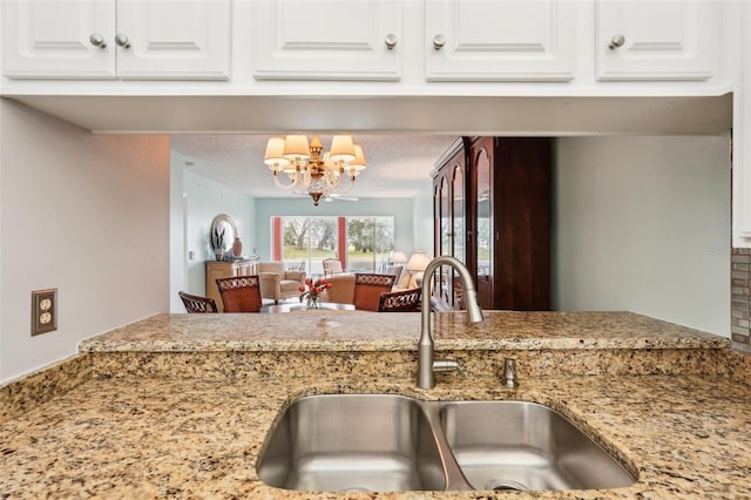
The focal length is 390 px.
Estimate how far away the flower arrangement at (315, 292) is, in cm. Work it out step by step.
Edges: (299, 288), (331, 287)
Real size ≈ 28.3 cm
Size in pixels = √((331 - 299)² + (288 - 287)²) = 32 px
Depth = focal length · real size / size in pixels = 390 · 28.3 / 32 = 344.9 cm
